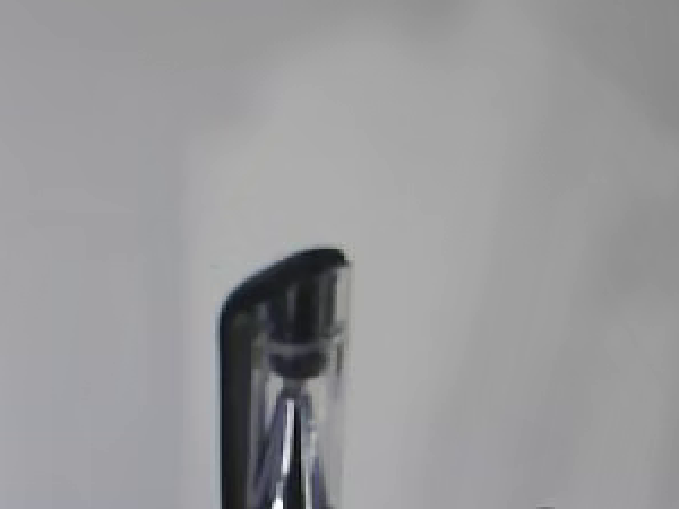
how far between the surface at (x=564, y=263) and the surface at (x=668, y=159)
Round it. Approx. 3 cm
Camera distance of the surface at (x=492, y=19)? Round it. Approx. 26 cm
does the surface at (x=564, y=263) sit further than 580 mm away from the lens No
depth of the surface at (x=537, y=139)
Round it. Approx. 26 cm
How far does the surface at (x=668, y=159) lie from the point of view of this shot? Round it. Approx. 26 cm
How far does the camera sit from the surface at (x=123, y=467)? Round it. Approx. 25 cm
